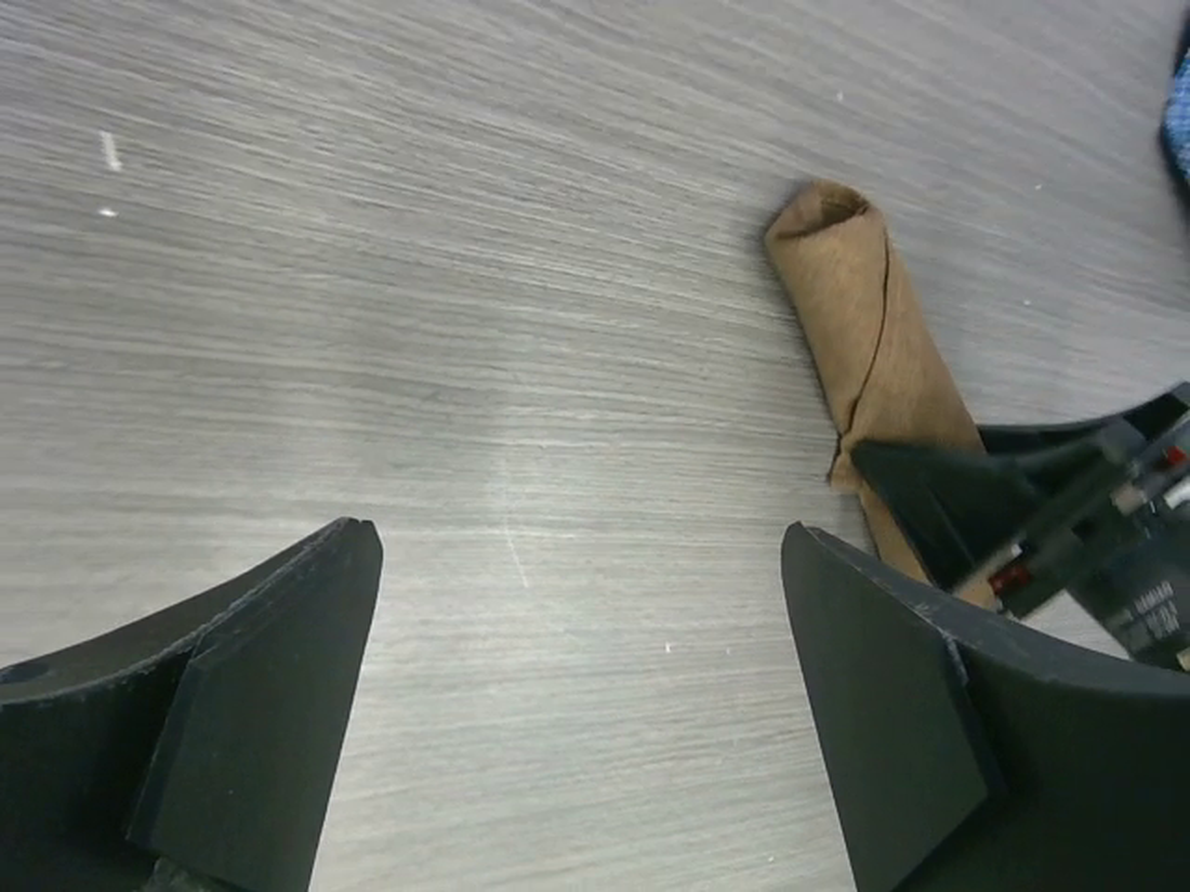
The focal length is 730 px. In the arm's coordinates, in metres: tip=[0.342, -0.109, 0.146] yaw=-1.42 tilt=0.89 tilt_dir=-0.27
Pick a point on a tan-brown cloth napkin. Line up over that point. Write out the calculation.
Tan-brown cloth napkin: at (889, 389)
Going straight down, the gripper lands at: (419, 470)
Error right in the picture ≈ 0.200 m
Error up in the picture ≈ 0.029 m
Picture right, in the arm's axes = (cos(yaw), sin(yaw)) = (cos(-1.42), sin(-1.42)) = (0.150, -0.989)
Picture up, in the arm's axes = (-sin(yaw), cos(yaw)) = (0.989, 0.150)
Move = error right × picture right + error up × picture up = 0.200 × (0.150, -0.989) + 0.029 × (0.989, 0.150) = (0.059, -0.193) m
New position = tip + move = (0.342, -0.109) + (0.059, -0.193) = (0.401, -0.302) m
Length of the move = √(0.059² + (-0.193)²) = 0.202 m
Already lined up (within 0.02 m)? 0.202 ≥ 0.02, so no
